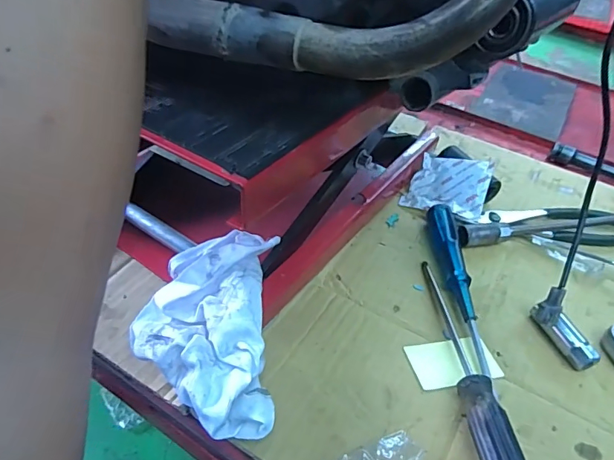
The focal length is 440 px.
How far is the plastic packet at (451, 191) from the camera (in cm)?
50.2
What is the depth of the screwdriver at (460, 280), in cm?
41.3
